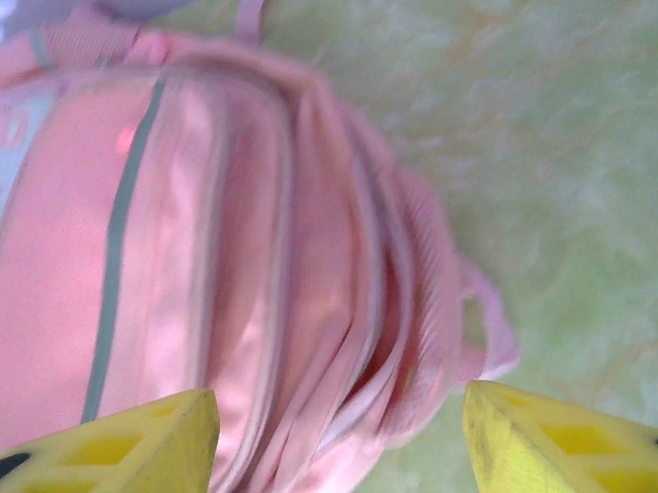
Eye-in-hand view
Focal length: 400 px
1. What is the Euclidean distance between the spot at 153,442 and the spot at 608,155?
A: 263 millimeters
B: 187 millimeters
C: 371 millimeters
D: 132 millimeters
A
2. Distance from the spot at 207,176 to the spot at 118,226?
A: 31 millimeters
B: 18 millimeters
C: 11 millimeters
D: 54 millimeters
D
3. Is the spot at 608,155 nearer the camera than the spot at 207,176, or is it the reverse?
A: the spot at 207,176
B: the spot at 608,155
A
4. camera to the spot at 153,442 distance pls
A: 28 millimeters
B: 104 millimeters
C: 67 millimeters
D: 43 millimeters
C
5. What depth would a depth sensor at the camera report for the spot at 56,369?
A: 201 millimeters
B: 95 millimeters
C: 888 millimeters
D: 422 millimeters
A
